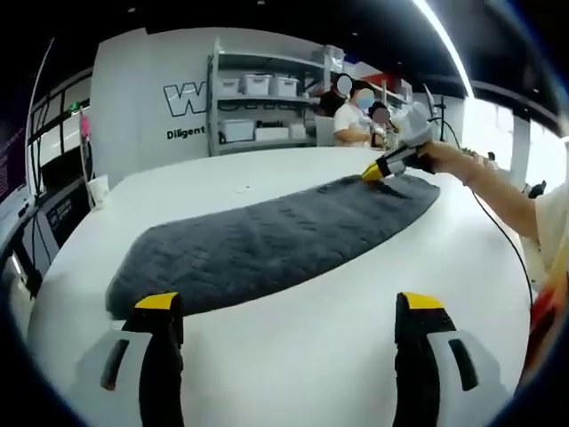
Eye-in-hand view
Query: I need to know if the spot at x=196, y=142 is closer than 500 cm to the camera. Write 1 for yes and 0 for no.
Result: 1
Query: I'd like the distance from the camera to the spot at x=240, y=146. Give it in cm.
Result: 213.4 cm or so.
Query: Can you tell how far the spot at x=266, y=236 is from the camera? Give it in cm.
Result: About 23.9 cm.
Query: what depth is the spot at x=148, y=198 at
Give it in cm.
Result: It's 38.2 cm away.
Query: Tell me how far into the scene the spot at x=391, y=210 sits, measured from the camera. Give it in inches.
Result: That's 12.3 in.
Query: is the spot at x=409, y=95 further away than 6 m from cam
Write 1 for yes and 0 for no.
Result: 0
